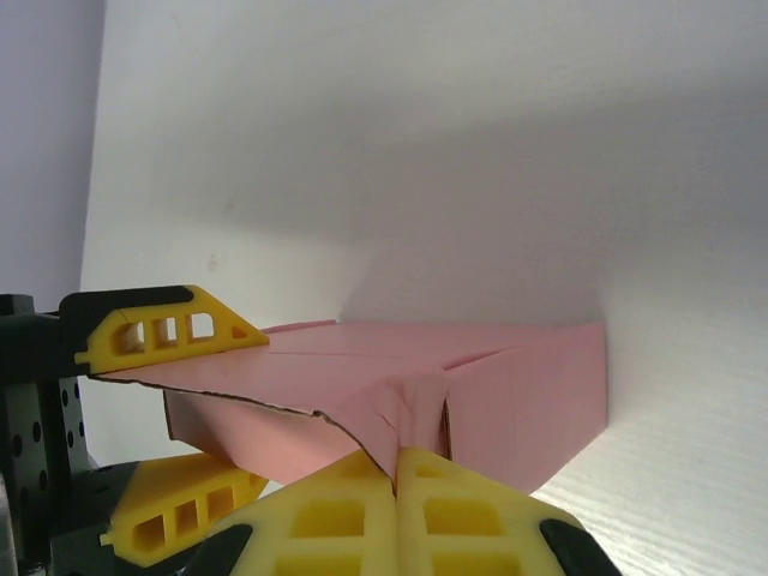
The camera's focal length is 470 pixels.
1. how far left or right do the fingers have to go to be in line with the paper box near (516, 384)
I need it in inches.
right 1.4 in
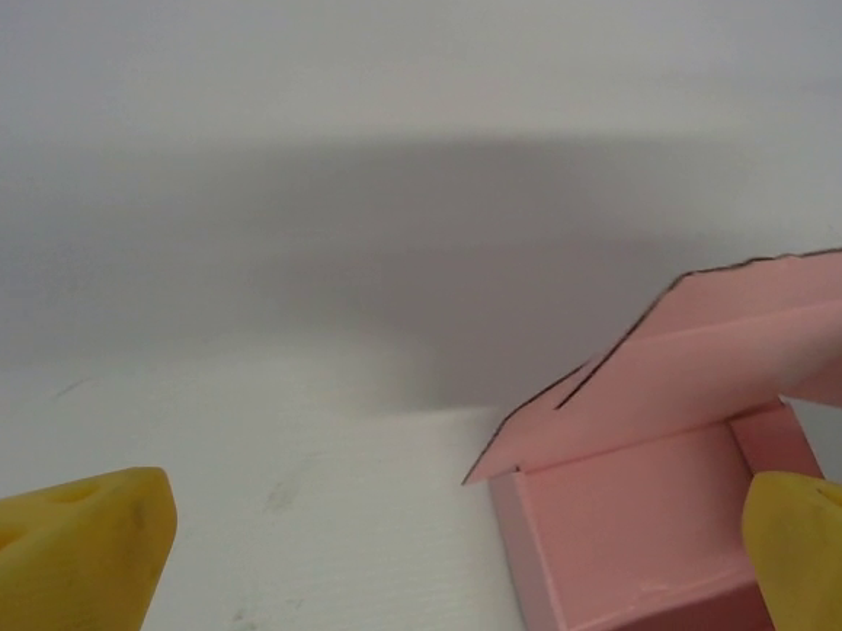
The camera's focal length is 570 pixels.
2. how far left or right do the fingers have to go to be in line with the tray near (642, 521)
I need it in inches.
right 3.7 in
